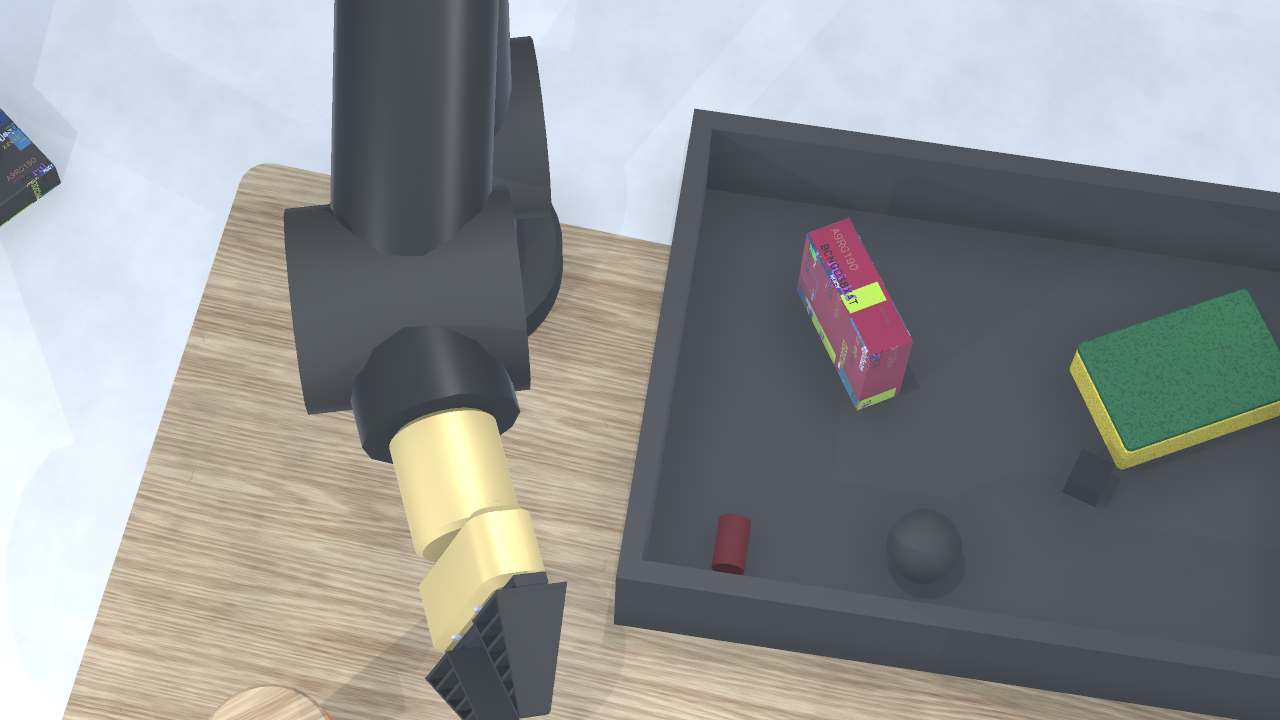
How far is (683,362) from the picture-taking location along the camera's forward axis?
5.101 feet

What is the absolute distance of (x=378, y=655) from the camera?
147.4 cm

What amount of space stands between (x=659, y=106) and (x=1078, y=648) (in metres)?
0.448

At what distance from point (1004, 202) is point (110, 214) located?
542 mm

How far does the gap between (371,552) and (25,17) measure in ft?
1.410

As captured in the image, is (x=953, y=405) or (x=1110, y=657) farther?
(x=953, y=405)

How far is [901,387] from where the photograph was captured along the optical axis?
1551 mm

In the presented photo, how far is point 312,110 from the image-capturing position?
5.338 feet

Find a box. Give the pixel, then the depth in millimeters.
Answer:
[853, 314], 1487 millimeters

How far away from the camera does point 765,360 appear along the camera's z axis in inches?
61.28

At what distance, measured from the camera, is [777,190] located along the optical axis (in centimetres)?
159.5

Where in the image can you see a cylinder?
(731, 544)

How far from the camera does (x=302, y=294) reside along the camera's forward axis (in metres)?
1.210

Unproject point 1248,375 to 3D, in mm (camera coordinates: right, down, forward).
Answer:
(355, 9, 1523)

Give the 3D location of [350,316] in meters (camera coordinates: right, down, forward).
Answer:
(-0.134, -0.020, 1.211)

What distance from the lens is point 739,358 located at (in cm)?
155.7

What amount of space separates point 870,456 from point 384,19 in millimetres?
475

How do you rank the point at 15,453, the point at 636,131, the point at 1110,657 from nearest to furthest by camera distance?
the point at 1110,657, the point at 15,453, the point at 636,131

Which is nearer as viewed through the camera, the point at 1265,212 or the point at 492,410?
the point at 492,410
